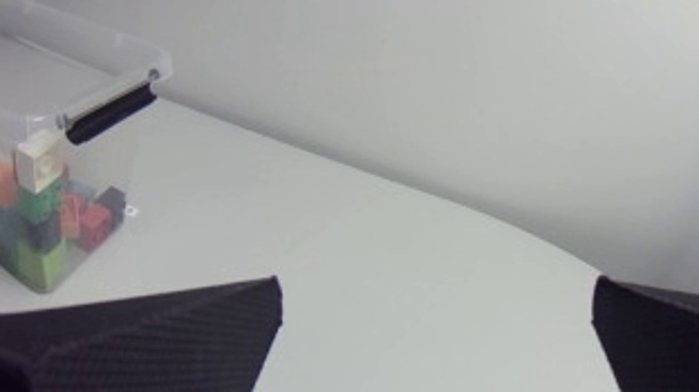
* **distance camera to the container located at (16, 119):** 26.5 cm.
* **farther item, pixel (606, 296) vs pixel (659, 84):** Pixel (659, 84).
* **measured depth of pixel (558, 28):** 58.9 cm.
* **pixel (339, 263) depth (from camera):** 53.7 cm.
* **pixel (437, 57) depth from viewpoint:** 64.3 cm.
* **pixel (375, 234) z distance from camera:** 60.0 cm.
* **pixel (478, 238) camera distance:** 65.1 cm.
